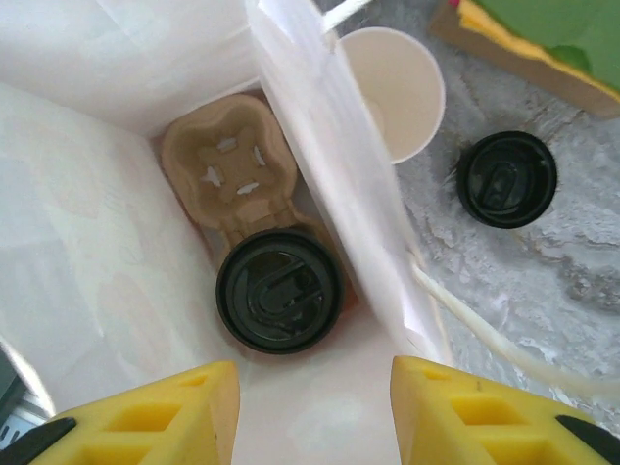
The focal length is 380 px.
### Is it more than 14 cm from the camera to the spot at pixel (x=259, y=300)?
yes

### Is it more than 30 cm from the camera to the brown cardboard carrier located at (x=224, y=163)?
yes

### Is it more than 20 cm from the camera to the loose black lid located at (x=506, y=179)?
yes

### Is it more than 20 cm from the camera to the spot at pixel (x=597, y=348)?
yes

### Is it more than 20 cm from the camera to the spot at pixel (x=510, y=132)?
yes

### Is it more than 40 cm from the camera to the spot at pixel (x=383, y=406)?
no

